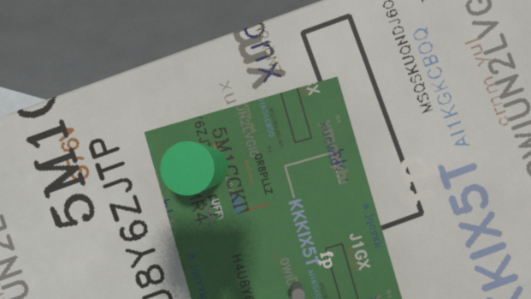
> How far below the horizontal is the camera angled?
About 88°
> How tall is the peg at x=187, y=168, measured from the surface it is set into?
About 1.7 inches
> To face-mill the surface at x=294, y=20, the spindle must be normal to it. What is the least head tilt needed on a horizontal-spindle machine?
About 90°
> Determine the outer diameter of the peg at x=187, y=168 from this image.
About 0.9 inches
